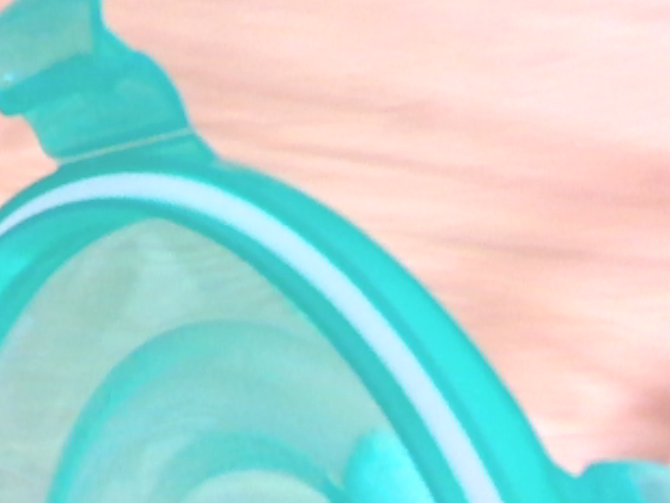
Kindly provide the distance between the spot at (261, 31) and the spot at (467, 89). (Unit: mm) ~74 mm
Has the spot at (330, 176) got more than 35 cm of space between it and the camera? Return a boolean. True
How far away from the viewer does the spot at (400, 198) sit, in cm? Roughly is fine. ~45 cm
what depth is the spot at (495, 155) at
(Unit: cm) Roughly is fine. ~45 cm
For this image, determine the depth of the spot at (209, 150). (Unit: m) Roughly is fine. ~0.44 m
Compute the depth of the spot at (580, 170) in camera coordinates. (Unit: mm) ~453 mm
